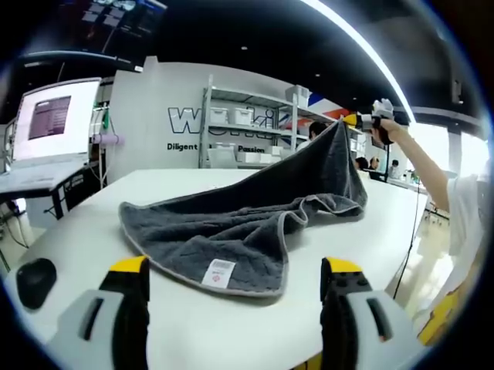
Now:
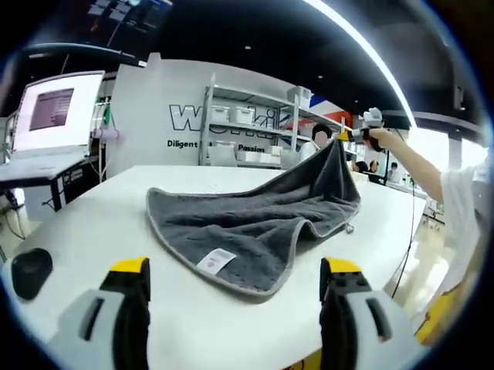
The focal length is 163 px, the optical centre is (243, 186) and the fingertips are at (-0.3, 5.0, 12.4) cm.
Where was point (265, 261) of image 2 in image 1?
[263, 262]
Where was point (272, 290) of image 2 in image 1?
[282, 288]
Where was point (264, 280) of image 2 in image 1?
[271, 279]
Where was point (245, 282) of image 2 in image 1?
[257, 286]
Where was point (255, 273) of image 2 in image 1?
[260, 275]
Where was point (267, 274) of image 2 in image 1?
[270, 273]
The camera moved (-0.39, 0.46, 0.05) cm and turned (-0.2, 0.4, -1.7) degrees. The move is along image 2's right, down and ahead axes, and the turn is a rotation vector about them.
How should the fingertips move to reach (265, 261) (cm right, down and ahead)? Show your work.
In image 1: (263, 262)
Lens distortion: small
With the camera's turn undone = (263, 262) rotated by (0.2, -0.4, 1.7) degrees = (260, 262)
Parallax in x = 260 − 265 = -5 px, too small to triangulate
Depth by eye ≈ 20.9 cm
Right of the camera ≈ 3.1 cm
Down from the camera ≈ 10.5 cm
Offset = (right, down, depth) − fingertips = (3.1, 10.5, 20.9) − (-0.3, 5.0, 12.4) = (3.4, 5.5, 8.5) cm
If I closed now, would that point be between the fingertips? no
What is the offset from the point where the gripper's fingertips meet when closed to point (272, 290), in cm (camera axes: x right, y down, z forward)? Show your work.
In image 1: (282, 288)
Lens distortion: too large to triangulate
Depth by eye ≈ 16.4 cm
Right of the camera ≈ 3.5 cm
Down from the camera ≈ 12.4 cm
Offset = (right, down, depth) − fingertips = (3.5, 12.4, 16.4) − (-0.3, 5.0, 12.4) = (3.8, 7.4, 4.0) cm
If I closed now, would that point be between the fingertips? no
